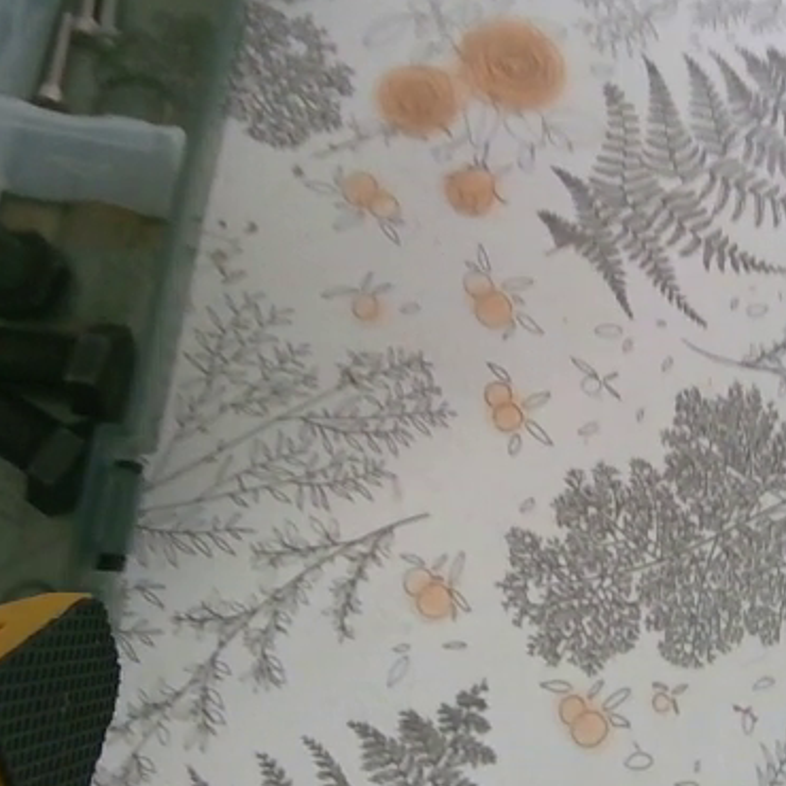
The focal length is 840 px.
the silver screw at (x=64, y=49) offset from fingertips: left: 0.138 metres, up: 0.035 metres and forward: 0.214 metres
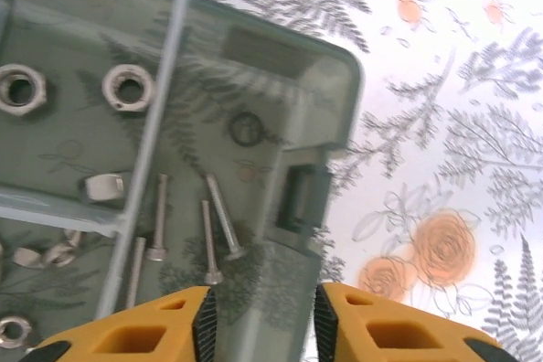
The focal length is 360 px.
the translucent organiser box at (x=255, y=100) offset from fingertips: left: 0.004 metres, up: 0.029 metres and forward: 0.094 metres
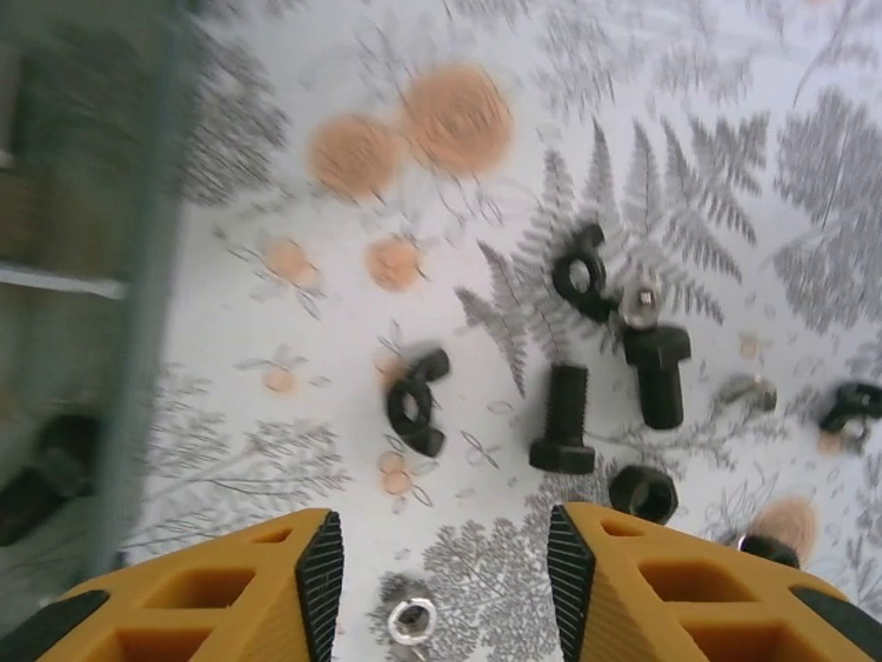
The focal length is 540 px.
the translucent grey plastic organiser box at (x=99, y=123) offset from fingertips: left: 0.109 metres, up: 0.058 metres and forward: 0.111 metres
